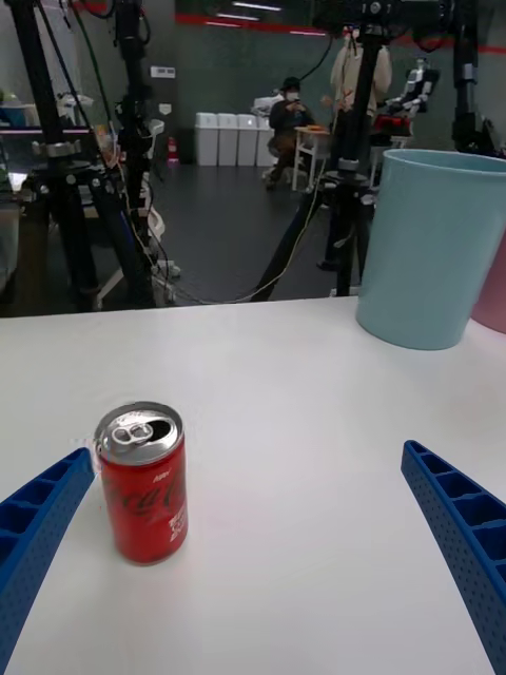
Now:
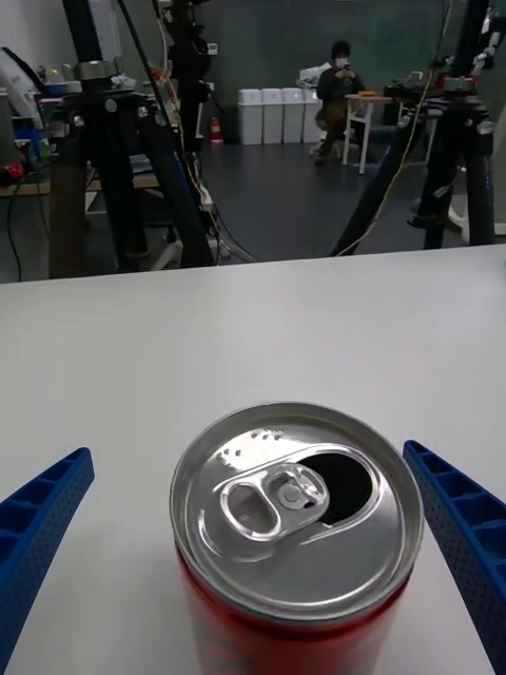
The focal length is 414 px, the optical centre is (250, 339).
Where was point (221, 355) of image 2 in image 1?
[143, 376]
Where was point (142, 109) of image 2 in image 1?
[96, 180]
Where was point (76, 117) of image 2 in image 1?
[42, 186]
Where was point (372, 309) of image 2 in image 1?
[251, 345]
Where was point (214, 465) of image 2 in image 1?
[113, 424]
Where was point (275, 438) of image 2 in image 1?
[138, 415]
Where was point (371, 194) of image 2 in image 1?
[285, 243]
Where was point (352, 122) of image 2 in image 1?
[301, 152]
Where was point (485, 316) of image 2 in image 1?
[324, 352]
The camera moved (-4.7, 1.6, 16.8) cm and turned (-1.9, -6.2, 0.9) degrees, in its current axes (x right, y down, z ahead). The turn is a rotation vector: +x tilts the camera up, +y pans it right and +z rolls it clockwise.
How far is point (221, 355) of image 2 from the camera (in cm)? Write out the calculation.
Match in image 1: (143, 376)
Lens distortion: small
With the camera's turn undone = (143, 376) rotated by (1.9, 6.2, -0.9) degrees = (190, 363)
Disparity in x = 190 - 221 = -31 px
Pixels from centre = 190 - 250 = -60 px
Depth = (focal length · move right - pixels from centre · move ahead) / disparity = (414 · (-4.7) - (-60) · 16.8) / (-31) = (-1945.8 - (-1008)) / (-31) = -937.8 / (-31) = 30.3 cm
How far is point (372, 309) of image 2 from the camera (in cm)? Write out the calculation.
Match in image 1: (251, 345)
Lens distortion: small
With the camera's turn undone = (251, 345) rotated by (1.9, 6.2, -0.9) degrees = (296, 331)
Disparity in x = 296 - 372 = -76 px
Pixels from centre = 296 - 250 = 46 px
Depth = (focal length · move right - pixels from centre · move ahead) / disparity = (414 · (-4.7) - 46 · 16.8) / (-76) = (-1945.8 - 772.8) / (-76) = -2718.6 / (-76) = 35.8 cm
